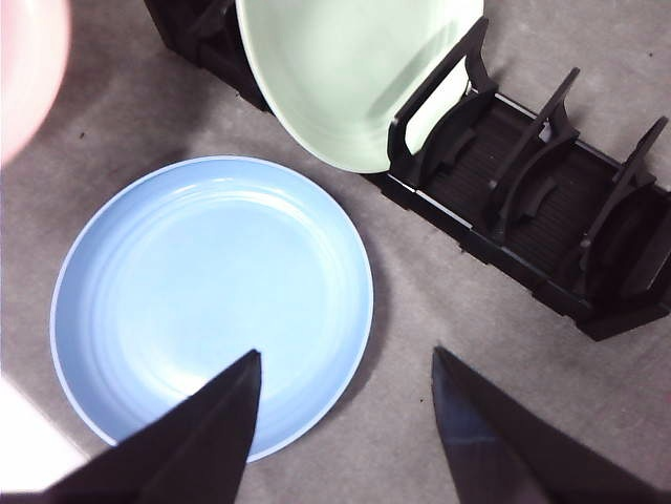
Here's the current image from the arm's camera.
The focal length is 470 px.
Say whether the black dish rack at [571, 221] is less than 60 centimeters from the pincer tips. Yes.
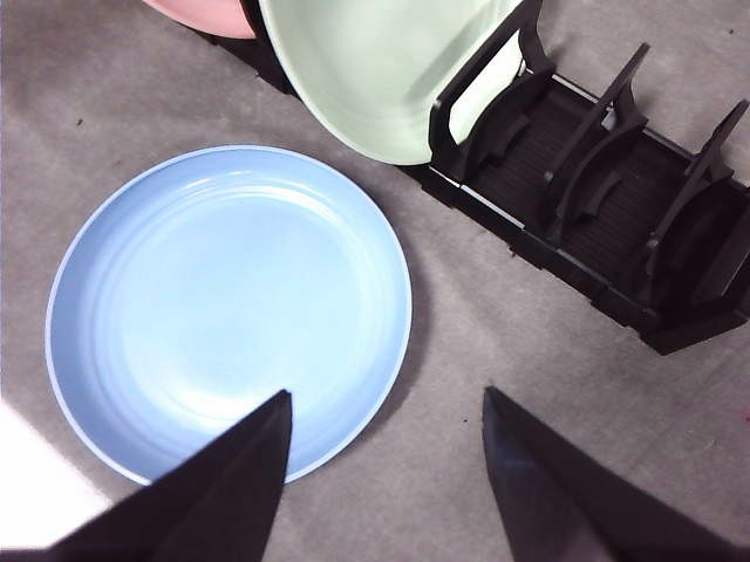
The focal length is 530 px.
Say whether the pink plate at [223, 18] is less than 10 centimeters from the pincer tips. No.
